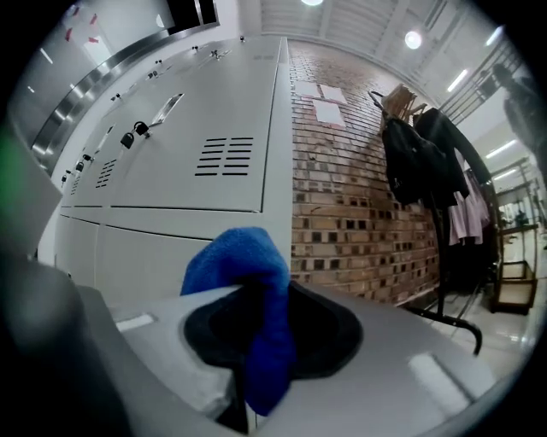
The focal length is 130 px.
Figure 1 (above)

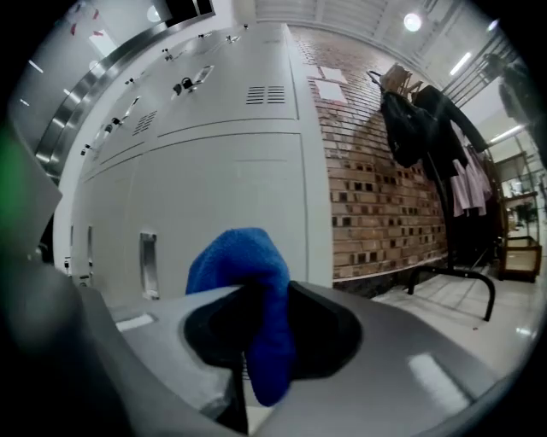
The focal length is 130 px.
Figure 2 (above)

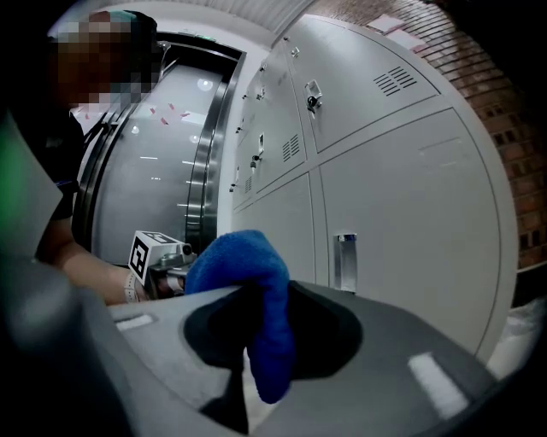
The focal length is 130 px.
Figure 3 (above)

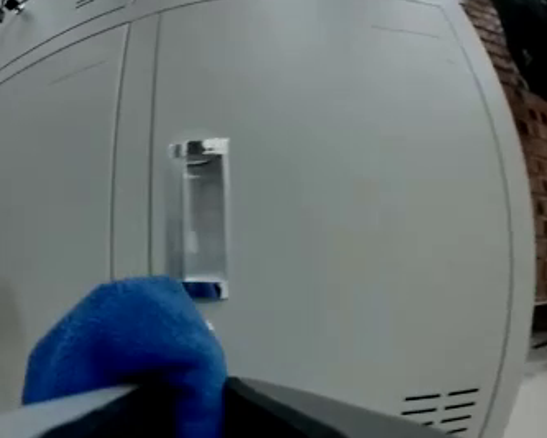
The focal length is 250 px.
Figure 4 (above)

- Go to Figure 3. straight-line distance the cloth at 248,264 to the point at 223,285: 1 inch
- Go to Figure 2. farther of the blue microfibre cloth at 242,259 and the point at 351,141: the point at 351,141
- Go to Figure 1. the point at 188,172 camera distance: 5 inches
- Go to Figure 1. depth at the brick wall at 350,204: 24 inches
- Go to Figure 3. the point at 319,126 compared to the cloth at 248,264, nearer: the cloth at 248,264
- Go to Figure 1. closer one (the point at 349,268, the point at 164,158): the point at 164,158
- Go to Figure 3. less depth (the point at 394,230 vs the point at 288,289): the point at 288,289
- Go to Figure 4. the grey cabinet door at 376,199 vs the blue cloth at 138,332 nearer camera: the blue cloth
